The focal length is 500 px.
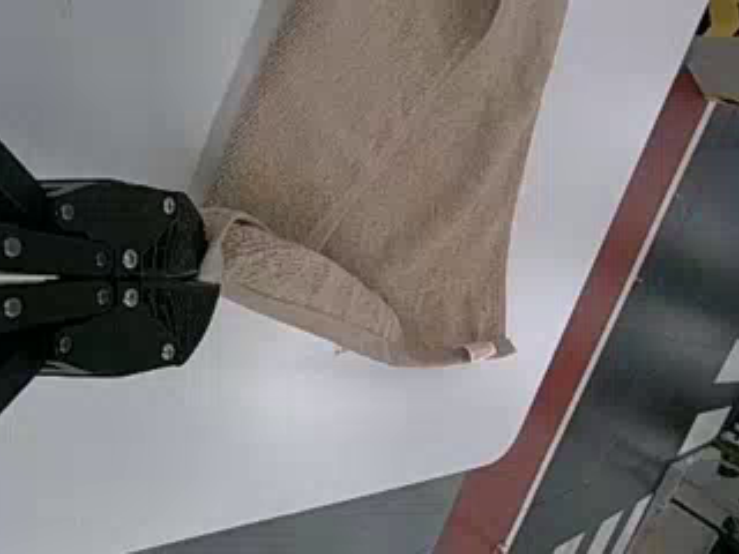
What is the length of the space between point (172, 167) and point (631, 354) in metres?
3.626

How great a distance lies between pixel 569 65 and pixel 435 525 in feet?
7.722

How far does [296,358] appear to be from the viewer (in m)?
0.331

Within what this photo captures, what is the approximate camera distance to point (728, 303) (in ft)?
14.941

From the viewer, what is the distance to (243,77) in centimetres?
25.1

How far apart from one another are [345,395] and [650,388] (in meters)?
4.256

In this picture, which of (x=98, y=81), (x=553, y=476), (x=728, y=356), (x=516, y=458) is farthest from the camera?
(x=728, y=356)

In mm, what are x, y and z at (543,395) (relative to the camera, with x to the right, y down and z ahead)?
(925, 629, 2624)

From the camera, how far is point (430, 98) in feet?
1.014

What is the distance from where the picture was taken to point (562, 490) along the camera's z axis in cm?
342.1

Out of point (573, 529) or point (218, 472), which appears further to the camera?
point (573, 529)

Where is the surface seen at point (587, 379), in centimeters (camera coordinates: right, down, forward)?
(131.0, 61.6, 295.8)

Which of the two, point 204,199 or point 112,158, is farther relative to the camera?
point 204,199

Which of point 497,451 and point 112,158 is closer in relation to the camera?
point 112,158

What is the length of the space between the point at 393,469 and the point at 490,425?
139mm

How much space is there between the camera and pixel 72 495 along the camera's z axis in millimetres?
270

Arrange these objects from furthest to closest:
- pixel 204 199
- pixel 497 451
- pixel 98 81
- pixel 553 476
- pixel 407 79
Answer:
pixel 553 476 > pixel 497 451 > pixel 407 79 > pixel 204 199 > pixel 98 81

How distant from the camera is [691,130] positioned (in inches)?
101.78

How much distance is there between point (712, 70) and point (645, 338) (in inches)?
71.59

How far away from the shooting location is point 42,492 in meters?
0.260

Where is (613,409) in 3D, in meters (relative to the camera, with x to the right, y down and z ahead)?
(1.728, 0.941, 3.485)

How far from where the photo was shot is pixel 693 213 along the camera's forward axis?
307.4 cm

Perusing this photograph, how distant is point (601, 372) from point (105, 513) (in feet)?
10.645
